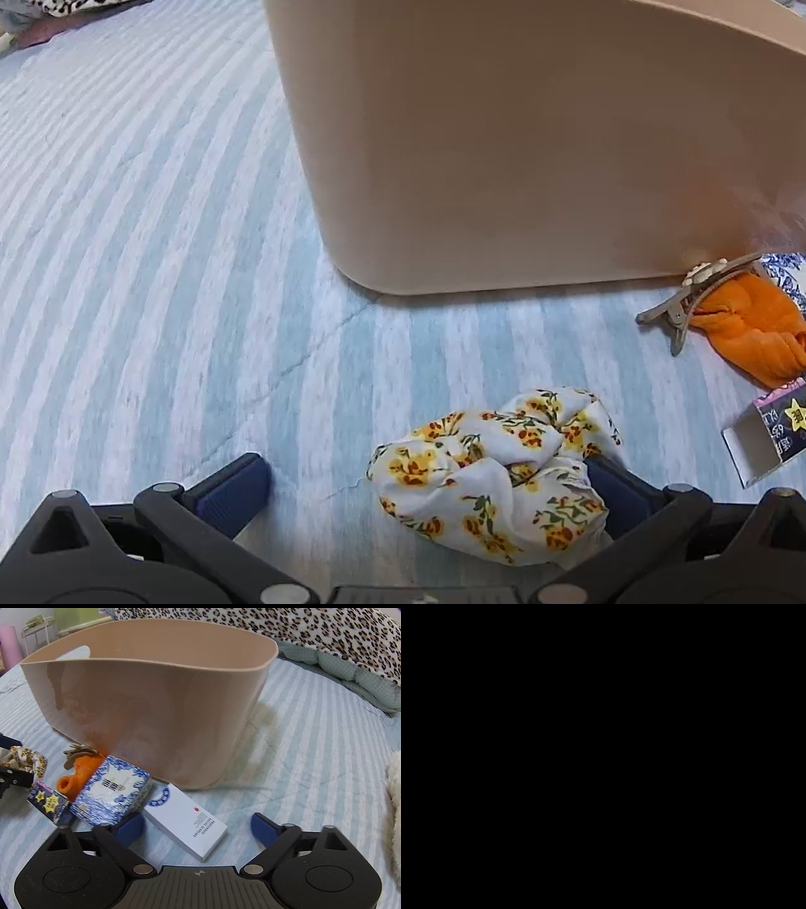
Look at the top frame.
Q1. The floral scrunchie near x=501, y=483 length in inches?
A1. 2.3 inches

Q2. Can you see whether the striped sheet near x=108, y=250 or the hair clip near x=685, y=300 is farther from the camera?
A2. The striped sheet

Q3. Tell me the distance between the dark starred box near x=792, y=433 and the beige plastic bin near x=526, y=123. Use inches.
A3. 5.0 inches

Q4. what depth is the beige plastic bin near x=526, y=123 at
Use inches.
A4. 4.1 inches

